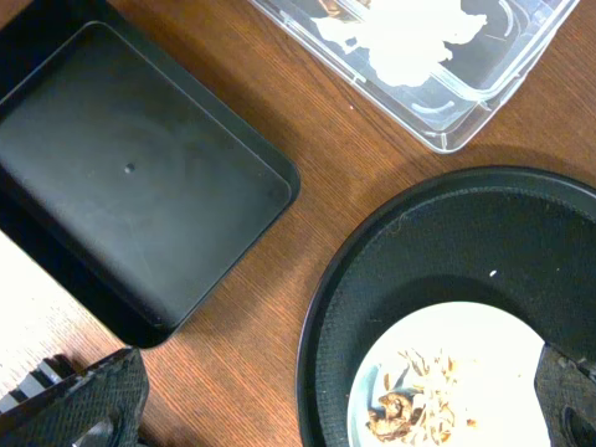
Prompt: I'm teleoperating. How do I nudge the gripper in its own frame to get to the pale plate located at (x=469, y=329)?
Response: right 10.7 centimeters, down 16.1 centimeters and forward 20.0 centimeters

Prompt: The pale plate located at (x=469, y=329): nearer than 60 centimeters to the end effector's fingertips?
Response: yes

